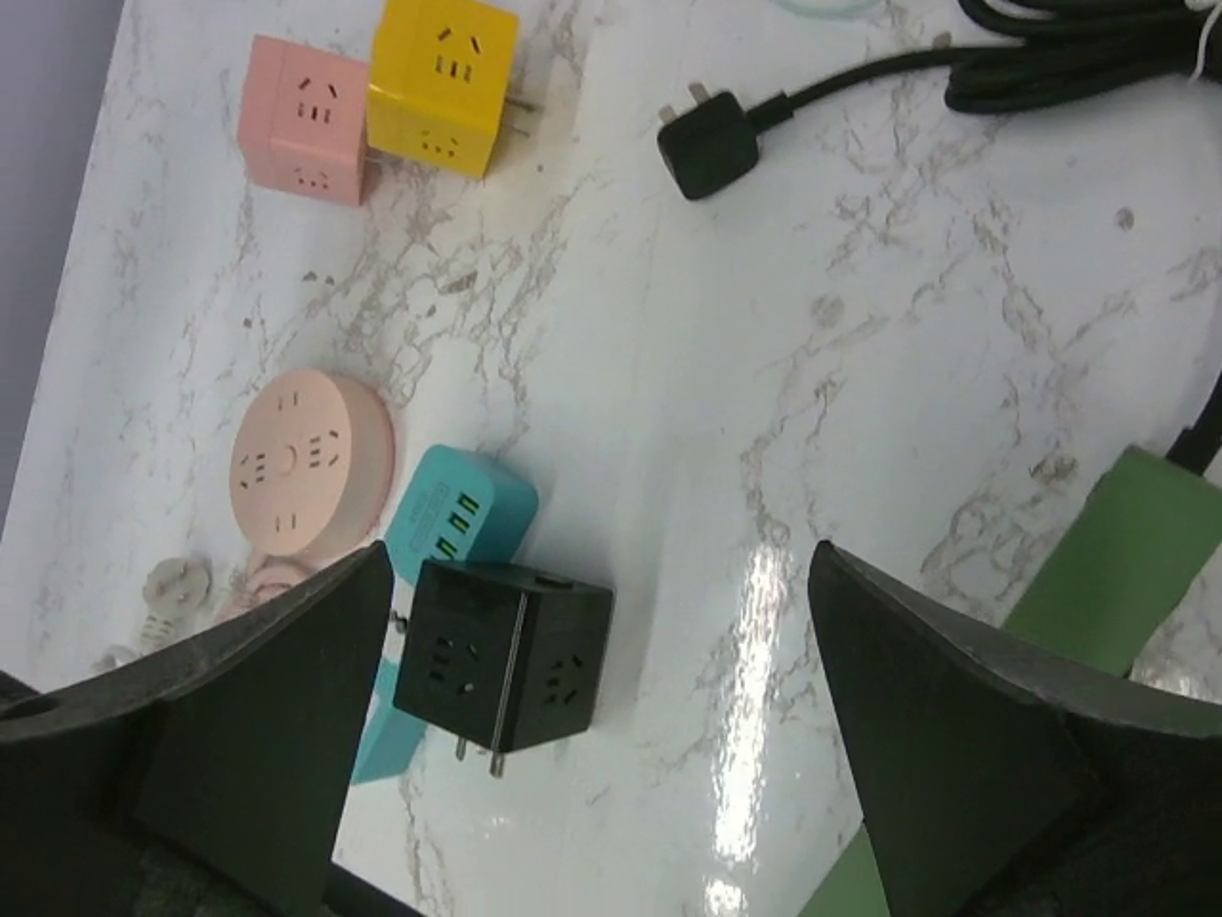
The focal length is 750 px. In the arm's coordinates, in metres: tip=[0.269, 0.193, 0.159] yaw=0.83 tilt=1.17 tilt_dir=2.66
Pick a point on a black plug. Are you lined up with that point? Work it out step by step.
Black plug: pixel (711, 144)
Spot straight below the gripper: (809, 595)
Offset right in the picture ≈ -0.016 m
Offset up in the picture ≈ 0.168 m
Picture right, in the arm's axes = (cos(yaw), sin(yaw)) = (cos(0.83), sin(0.83)) = (0.675, 0.738)
Picture up, in the arm's axes = (-sin(yaw), cos(yaw)) = (-0.738, 0.675)
Move = offset right × picture right + offset up × picture up = -0.016 × (0.675, 0.738) + 0.168 × (-0.738, 0.675) = (-0.135, 0.102) m
Goal = tip + move = (0.269, 0.193) + (-0.135, 0.102) = (0.134, 0.295) m
Length of the move = √((-0.135)² + 0.102²) = 0.169 m
Lined up (within 0.02 m)? 0.169 ≥ 0.02, so no
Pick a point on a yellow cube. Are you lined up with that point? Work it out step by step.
Yellow cube: pixel (443, 52)
Spot straight below the gripper: (809, 595)
Offset right in the picture ≈ -0.126 m
Offset up in the picture ≈ 0.237 m
Picture right, in the arm's axes = (cos(yaw), sin(yaw)) = (cos(0.83), sin(0.83)) = (0.675, 0.738)
Picture up, in the arm's axes = (-sin(yaw), cos(yaw)) = (-0.738, 0.675)
Move = offset right × picture right + offset up × picture up = -0.126 × (0.675, 0.738) + 0.237 × (-0.738, 0.675) = (-0.260, 0.067) m
Goal = tip + move = (0.269, 0.193) + (-0.260, 0.067) = (0.009, 0.260) m
Length of the move = √((-0.260)² + 0.067²) = 0.268 m
Lined up (within 0.02 m)? 0.268 ≥ 0.02, so no
